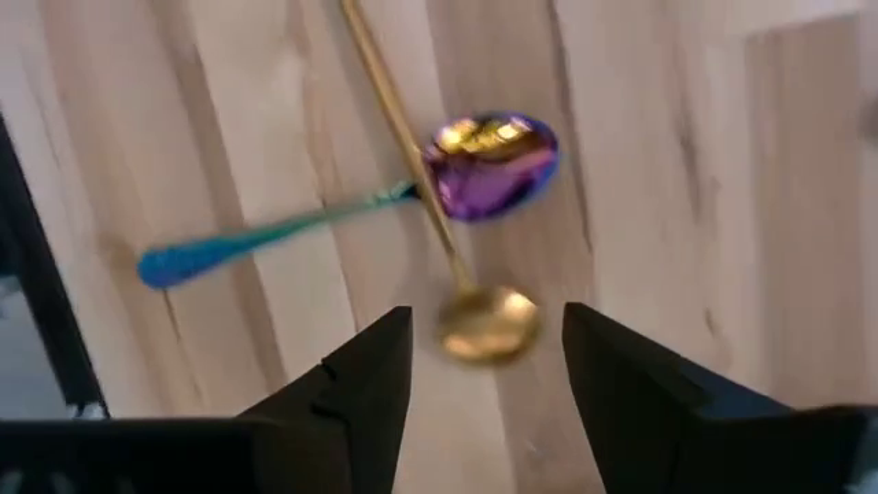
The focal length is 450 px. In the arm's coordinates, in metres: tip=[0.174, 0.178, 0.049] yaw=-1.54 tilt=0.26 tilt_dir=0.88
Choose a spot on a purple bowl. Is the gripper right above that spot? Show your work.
Purple bowl: at (494, 166)
Where the gripper would land: (507, 265)
Gap right in the picture ≈ -0.005 m
Gap up in the picture ≈ 0.037 m
Picture right, in the arm's axes = (cos(yaw), sin(yaw)) = (cos(-1.54), sin(-1.54)) = (0.031, -1.000)
Picture up, in the arm's axes = (-sin(yaw), cos(yaw)) = (1.000, 0.031)
Move = gap right * picture right + gap up * picture up = -0.005 * (0.031, -1.000) + 0.037 * (1.000, 0.031) = (0.037, 0.006) m
Target = tip + move = (0.174, 0.178) + (0.037, 0.006) = (0.211, 0.184) m
Distance to move = sqrt(0.037^2 + 0.006^2) = 0.037 m
Lined up (within 0.02 m)? 0.037 >= 0.02, so no
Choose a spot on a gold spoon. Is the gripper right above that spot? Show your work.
Gold spoon: at (483, 324)
Where the gripper would land: (507, 265)
Gap right in the picture ≈ -0.009 m
Gap up in the picture ≈ -0.024 m
Picture right, in the arm's axes = (cos(yaw), sin(yaw)) = (cos(-1.54), sin(-1.54)) = (0.031, -1.000)
Picture up, in the arm's axes = (-sin(yaw), cos(yaw)) = (1.000, 0.031)
Move = gap right * picture right + gap up * picture up = -0.009 * (0.031, -1.000) + (-0.024) * (1.000, 0.031) = (-0.024, 0.008) m
Target = tip + move = (0.174, 0.178) + (-0.024, 0.008) = (0.150, 0.186) m
Distance to move = sqrt((-0.024)^2 + 0.008^2) = 0.025 m
Lined up (within 0.02 m)? 0.025 >= 0.02, so no
